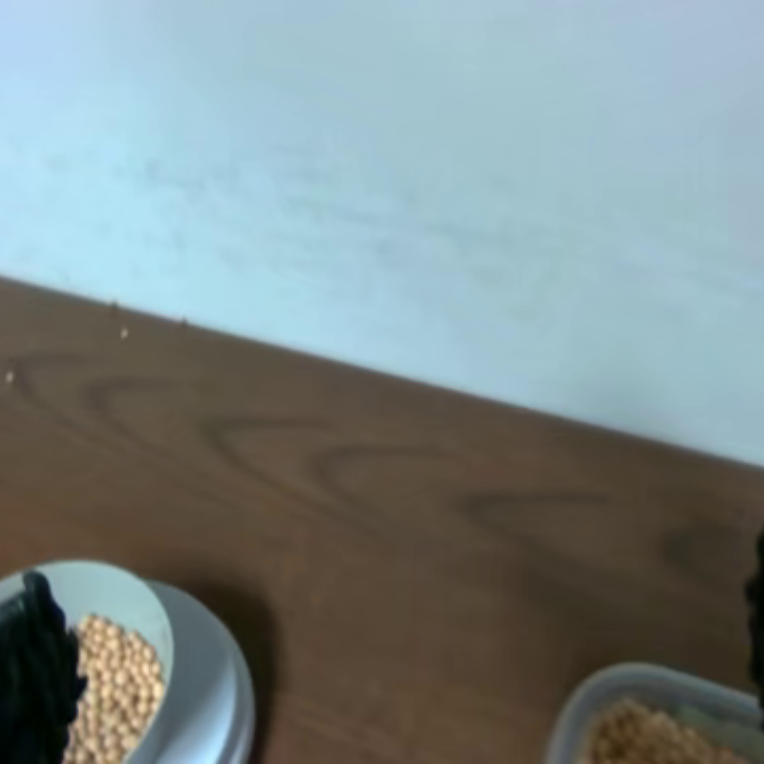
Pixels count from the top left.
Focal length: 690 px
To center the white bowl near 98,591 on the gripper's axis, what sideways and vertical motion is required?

Move 146 millimeters left and 170 millimeters down.

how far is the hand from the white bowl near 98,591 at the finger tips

About 299 millimeters straight-line.

